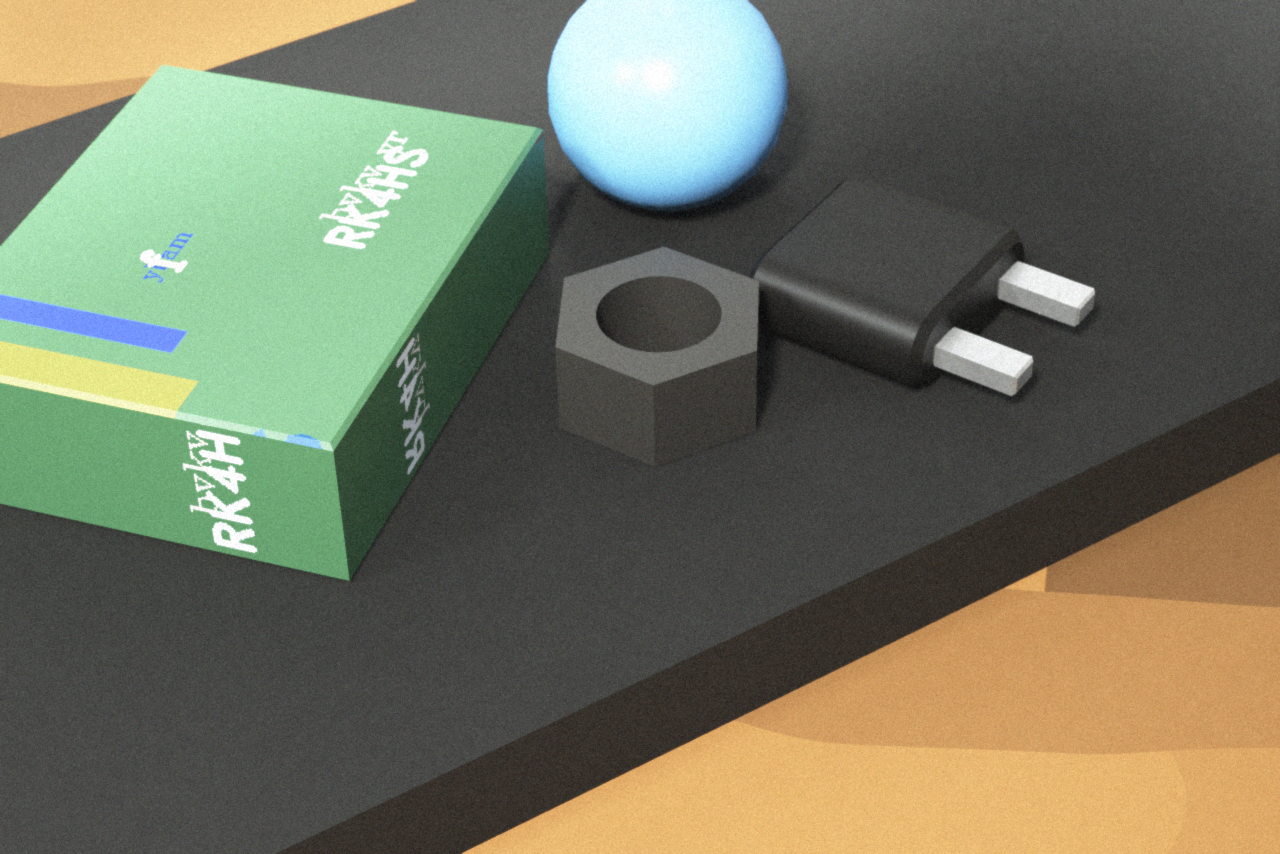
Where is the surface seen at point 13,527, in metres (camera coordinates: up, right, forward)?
(-0.016, -0.098, 0.401)

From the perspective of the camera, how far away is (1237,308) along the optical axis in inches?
17.25

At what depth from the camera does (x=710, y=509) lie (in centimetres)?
40.1

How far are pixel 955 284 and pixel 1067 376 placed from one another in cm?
2.5

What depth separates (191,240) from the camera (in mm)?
412

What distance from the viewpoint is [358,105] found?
1.451 feet

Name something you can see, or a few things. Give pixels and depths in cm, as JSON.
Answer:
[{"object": "plug", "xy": [906, 287], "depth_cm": 41.9}, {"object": "nut", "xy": [658, 387], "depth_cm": 39.9}]

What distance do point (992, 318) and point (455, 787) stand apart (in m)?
0.134

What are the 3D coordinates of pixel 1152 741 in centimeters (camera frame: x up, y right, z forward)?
(-4.8, 7.7, 38.5)

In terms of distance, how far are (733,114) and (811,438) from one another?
62 millimetres

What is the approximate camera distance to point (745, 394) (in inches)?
16.08

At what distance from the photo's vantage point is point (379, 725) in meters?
0.366

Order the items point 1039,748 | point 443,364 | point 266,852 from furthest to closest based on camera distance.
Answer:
point 443,364 > point 1039,748 > point 266,852

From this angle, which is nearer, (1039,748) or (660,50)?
(1039,748)

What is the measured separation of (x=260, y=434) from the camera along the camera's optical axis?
375 millimetres

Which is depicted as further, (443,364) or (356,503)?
(443,364)

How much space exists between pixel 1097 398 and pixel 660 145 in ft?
0.281

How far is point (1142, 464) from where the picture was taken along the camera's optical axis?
0.414 meters
